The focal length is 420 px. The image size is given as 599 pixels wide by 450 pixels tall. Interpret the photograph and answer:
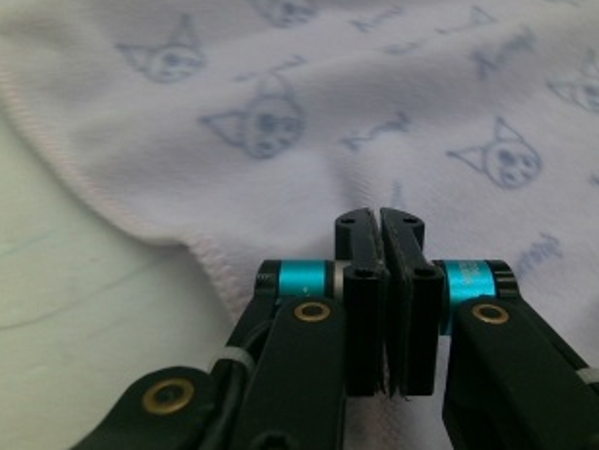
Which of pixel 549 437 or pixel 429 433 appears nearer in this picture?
pixel 549 437

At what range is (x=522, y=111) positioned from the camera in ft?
0.488

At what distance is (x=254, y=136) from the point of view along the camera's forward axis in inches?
4.81

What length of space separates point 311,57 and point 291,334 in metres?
0.119

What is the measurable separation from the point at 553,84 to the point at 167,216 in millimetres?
152

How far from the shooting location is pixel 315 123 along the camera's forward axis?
0.134 meters

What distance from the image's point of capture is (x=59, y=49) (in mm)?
147

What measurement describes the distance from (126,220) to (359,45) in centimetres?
10.6

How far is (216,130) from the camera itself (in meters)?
0.120

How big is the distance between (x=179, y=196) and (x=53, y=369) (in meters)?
0.050

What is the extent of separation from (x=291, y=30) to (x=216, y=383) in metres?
0.144

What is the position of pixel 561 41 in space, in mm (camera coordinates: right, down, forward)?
(108, -76, 164)

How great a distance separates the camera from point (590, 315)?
0.316 ft

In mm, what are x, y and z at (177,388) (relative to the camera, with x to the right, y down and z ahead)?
(-17, 23, 61)

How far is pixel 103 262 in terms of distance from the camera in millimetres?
118

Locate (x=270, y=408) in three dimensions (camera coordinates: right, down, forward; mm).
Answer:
(-4, 23, 54)

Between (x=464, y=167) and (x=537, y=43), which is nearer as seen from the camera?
(x=464, y=167)

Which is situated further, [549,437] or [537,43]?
[537,43]

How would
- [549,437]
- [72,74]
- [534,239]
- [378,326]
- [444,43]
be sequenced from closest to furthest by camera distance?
[549,437], [378,326], [534,239], [72,74], [444,43]

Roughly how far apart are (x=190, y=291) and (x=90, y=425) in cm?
3.6

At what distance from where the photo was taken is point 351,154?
4.93 inches

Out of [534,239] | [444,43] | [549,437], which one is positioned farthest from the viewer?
[444,43]

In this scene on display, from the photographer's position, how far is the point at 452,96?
149 millimetres
